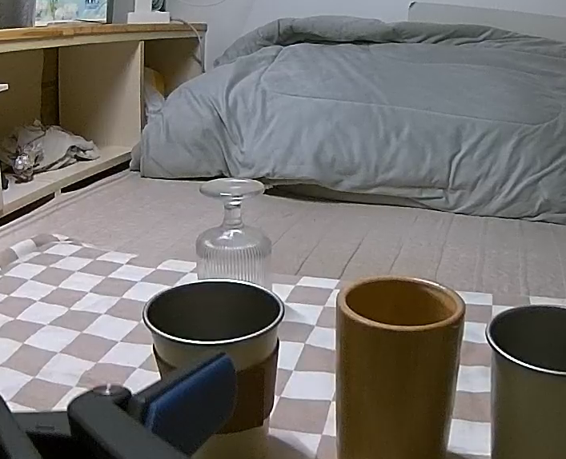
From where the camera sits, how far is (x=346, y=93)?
4.031ft

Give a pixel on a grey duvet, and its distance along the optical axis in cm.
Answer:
(540, 132), 111.4 cm

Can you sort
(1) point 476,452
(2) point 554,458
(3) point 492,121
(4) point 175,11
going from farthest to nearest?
(4) point 175,11 → (3) point 492,121 → (1) point 476,452 → (2) point 554,458

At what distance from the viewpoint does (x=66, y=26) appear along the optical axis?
1.04 m

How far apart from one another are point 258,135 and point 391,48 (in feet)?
1.35

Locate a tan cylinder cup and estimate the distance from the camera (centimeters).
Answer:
(400, 385), 30.7 centimeters

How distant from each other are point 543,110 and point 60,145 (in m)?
1.02

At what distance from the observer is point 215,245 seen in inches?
21.57

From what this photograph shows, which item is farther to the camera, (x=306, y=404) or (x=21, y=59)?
(x=21, y=59)

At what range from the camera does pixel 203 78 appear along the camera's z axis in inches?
51.40

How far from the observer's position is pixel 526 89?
118.9 centimetres

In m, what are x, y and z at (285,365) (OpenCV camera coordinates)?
(-0.001, 0.111, 0.485)

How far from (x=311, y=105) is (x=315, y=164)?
0.439 ft

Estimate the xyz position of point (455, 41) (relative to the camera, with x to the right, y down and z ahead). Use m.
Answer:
(0.412, -0.466, 1.370)

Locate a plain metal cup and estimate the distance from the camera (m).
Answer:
(552, 401), 0.284 m

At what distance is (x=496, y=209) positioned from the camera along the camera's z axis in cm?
111.2

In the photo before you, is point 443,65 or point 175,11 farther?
point 175,11

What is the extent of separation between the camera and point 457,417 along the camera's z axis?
1.337 feet

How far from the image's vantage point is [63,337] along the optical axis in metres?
0.52

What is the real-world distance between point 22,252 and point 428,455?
639 millimetres

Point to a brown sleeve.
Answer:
[257, 390]
